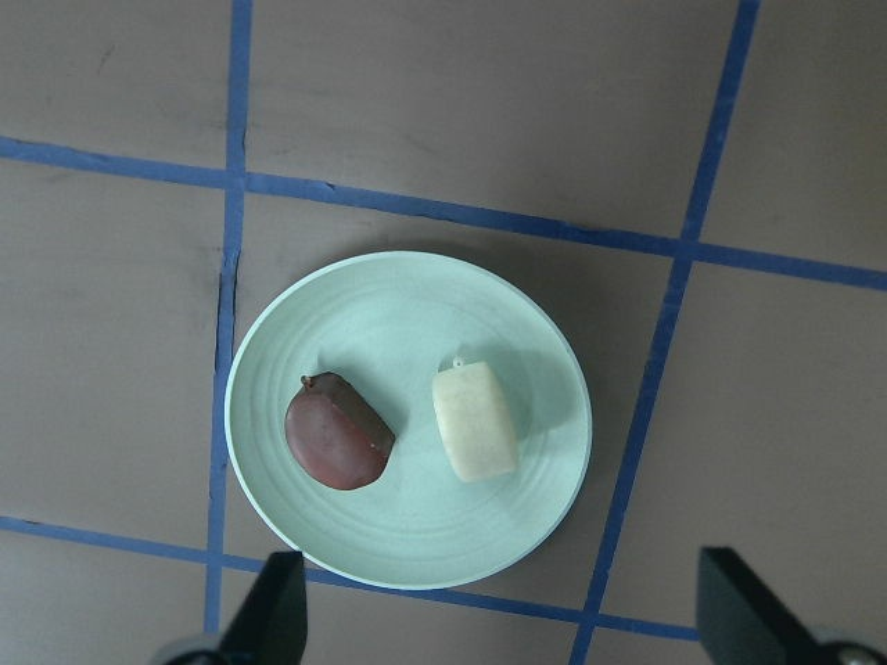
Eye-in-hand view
Q1. I need the offset from my fingertips to the plate at column 383, row 319 along my own left/right, up/down and forward/back axes.
A1. 0.048m to the left, 0.045m up and 0.200m forward from the fingertips.

